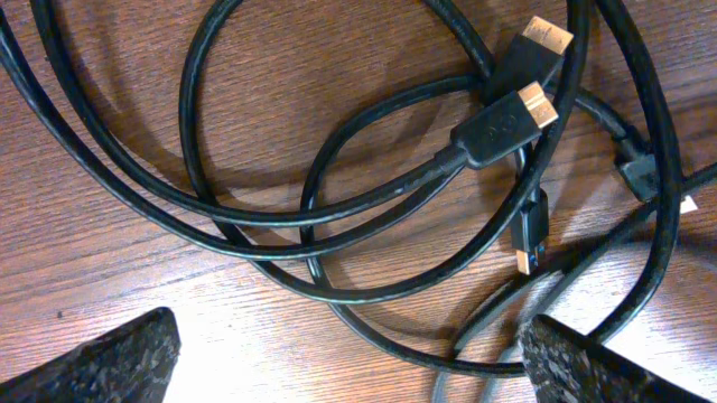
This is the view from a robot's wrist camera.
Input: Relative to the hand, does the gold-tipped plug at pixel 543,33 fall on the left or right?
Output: right
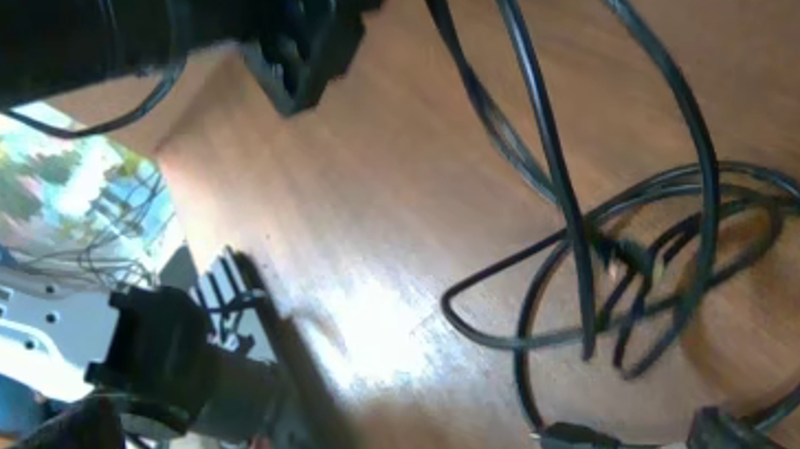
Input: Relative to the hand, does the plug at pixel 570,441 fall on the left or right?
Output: right
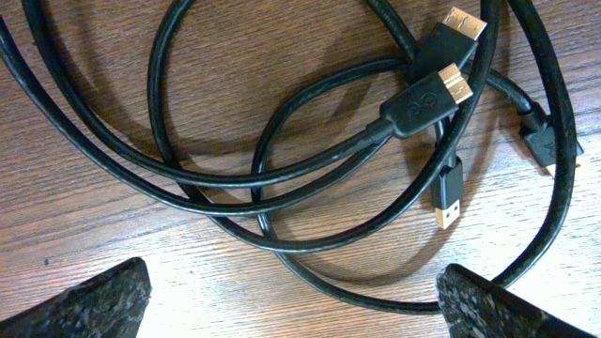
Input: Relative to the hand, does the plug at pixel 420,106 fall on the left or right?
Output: right
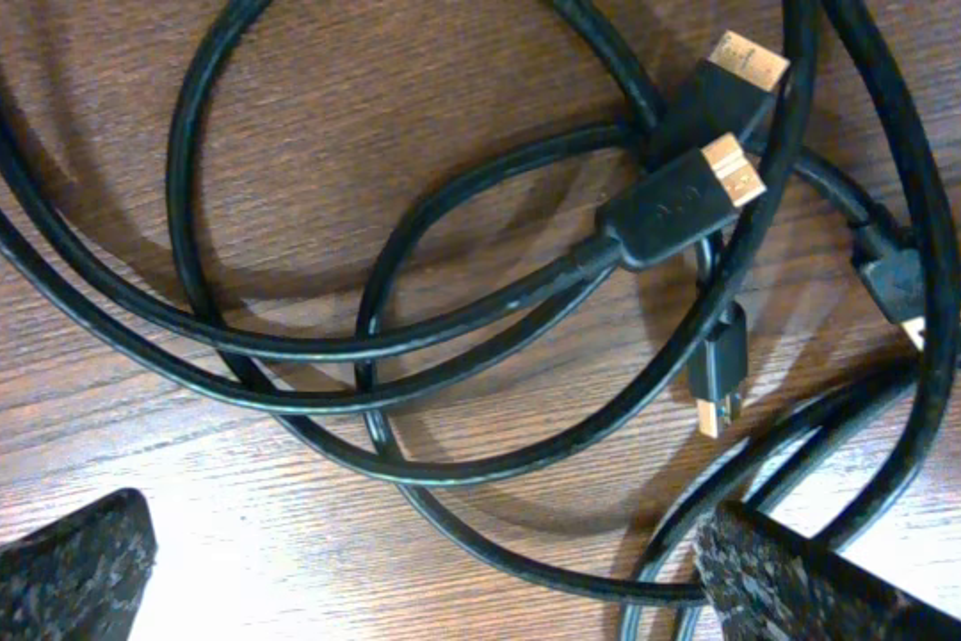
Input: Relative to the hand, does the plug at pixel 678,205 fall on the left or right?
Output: right
